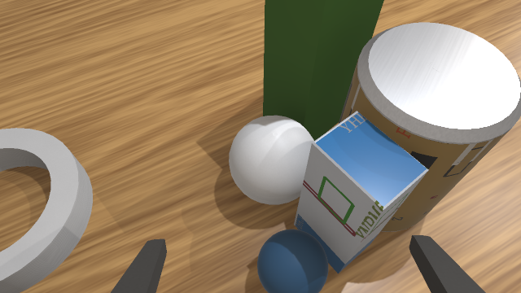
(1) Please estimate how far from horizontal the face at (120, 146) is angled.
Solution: 0 deg
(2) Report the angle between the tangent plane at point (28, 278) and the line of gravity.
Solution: 0 deg
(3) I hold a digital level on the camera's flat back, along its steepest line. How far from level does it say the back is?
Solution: 33 deg
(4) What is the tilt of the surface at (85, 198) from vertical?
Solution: 0 deg
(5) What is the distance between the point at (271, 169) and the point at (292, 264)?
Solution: 0.052m
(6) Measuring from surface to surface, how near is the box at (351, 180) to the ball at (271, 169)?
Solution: 0.006m
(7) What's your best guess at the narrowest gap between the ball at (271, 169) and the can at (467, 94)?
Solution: 0.008m
